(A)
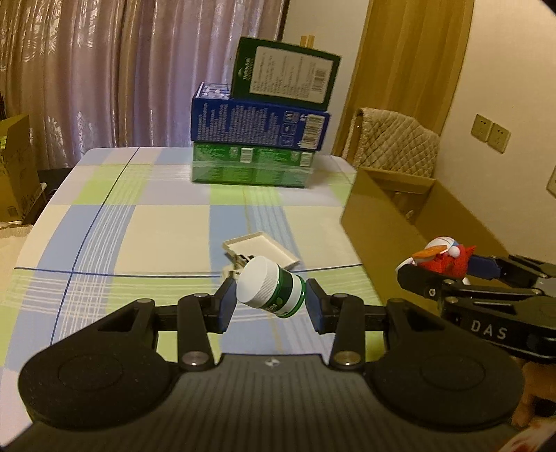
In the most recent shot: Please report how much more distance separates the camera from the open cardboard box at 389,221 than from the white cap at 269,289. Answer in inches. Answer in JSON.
{"estimate_in": 8.5}
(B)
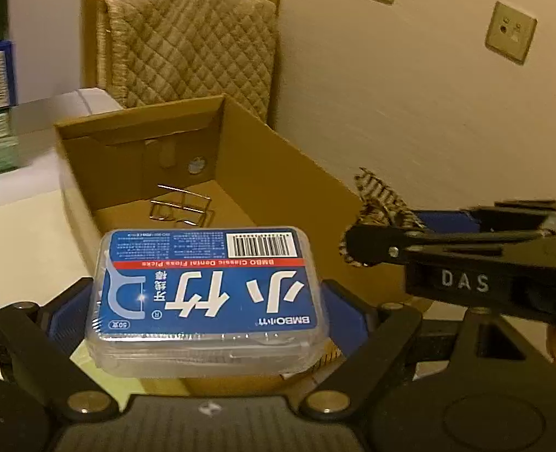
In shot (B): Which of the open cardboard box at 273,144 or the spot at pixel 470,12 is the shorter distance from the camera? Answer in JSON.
{"estimate": "open cardboard box at 273,144"}
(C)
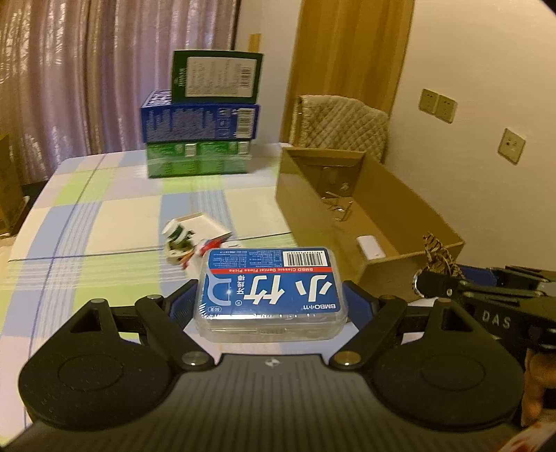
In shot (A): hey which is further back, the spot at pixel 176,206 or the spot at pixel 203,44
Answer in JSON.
{"estimate": "spot at pixel 203,44"}
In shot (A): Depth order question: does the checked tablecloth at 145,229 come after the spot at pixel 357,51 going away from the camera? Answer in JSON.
{"estimate": false}
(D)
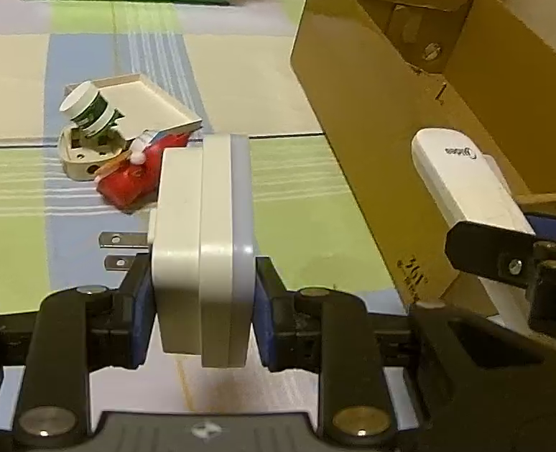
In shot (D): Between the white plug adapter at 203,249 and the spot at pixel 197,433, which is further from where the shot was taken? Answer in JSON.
{"estimate": "white plug adapter at 203,249"}
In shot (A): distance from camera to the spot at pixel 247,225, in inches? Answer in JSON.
{"estimate_in": 18.4}
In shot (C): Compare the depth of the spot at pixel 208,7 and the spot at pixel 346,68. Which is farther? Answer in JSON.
{"estimate": "spot at pixel 208,7"}
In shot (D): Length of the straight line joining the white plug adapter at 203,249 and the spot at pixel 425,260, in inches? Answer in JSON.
{"estimate_in": 10.1}
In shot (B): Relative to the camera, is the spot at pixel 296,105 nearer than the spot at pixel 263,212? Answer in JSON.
{"estimate": false}
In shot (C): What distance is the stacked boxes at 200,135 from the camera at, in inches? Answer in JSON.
{"estimate_in": 22.7}
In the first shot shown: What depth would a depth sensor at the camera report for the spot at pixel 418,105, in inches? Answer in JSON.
{"estimate_in": 30.5}
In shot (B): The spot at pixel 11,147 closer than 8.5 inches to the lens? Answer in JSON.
{"estimate": false}
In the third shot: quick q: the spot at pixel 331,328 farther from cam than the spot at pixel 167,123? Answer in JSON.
{"estimate": false}
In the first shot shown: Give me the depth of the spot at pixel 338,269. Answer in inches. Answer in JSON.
{"estimate_in": 16.4}
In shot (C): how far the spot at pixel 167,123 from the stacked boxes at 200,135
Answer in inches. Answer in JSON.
{"estimate_in": 3.4}
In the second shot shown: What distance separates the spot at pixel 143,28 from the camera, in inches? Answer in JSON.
{"estimate_in": 25.5}
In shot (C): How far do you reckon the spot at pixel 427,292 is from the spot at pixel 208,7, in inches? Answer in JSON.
{"estimate_in": 64.9}
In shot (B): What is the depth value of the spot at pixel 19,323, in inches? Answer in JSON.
{"estimate_in": 3.1}
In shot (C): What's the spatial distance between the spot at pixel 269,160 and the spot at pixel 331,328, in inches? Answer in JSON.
{"estimate_in": 27.4}
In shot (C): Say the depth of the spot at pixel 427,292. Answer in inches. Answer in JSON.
{"estimate_in": 7.1}
